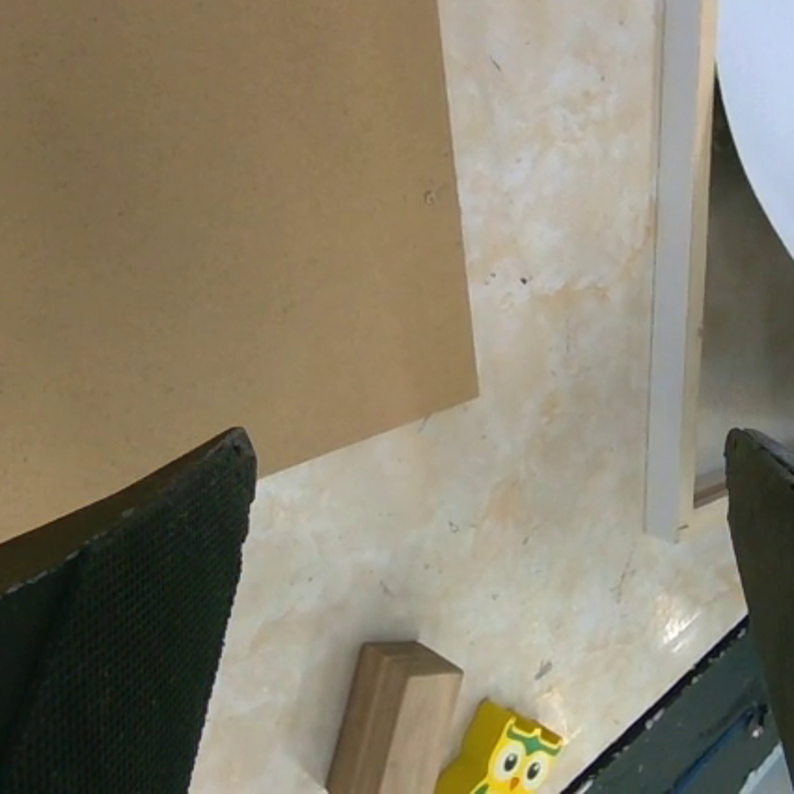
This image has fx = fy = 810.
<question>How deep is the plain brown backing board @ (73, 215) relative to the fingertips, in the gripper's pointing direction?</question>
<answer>9.0 cm.</answer>
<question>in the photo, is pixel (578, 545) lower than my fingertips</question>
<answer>Yes.</answer>
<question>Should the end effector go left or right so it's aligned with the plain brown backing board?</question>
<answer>Left.</answer>
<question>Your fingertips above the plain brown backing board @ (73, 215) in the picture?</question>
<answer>No.</answer>
